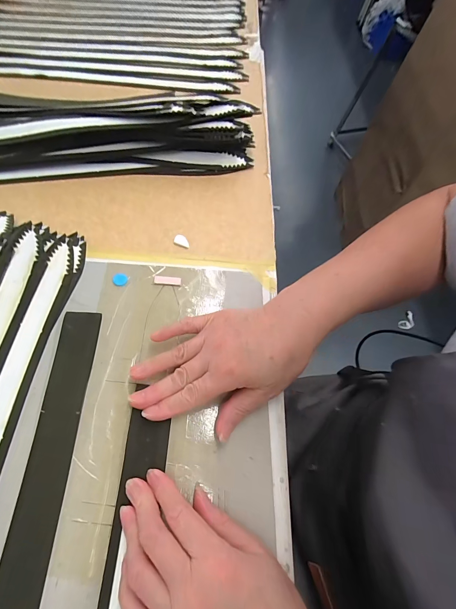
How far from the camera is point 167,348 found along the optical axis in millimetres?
285

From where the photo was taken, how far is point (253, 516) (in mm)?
220

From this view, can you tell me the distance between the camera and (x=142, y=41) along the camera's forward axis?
2.105ft

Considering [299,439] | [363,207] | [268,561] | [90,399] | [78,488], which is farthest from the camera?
[363,207]

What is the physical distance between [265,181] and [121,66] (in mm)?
391

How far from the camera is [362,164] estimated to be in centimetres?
149.8

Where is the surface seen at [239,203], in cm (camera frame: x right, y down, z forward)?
(0.7, -13.0, 41.4)

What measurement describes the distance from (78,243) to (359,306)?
0.304 meters

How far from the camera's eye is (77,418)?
23.3 cm

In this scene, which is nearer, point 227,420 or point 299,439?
point 227,420

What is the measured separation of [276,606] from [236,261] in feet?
0.984

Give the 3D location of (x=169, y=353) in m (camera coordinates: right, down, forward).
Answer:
(-0.058, 0.048, 0.262)

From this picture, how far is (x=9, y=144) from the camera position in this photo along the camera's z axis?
1.201 feet

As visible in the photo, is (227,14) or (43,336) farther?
(227,14)

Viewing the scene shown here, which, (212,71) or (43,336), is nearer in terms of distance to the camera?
(43,336)

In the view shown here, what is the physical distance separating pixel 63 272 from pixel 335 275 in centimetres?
27.3

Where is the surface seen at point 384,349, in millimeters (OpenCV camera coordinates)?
(263, 86, 555)

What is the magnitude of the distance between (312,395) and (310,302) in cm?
28.1

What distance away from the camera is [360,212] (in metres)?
1.464

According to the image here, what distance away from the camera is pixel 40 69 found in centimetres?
52.4

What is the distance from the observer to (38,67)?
0.527 metres

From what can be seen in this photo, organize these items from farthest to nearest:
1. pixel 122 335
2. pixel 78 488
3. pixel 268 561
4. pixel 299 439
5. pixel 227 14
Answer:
pixel 227 14
pixel 299 439
pixel 122 335
pixel 78 488
pixel 268 561

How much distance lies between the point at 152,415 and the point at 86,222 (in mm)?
253
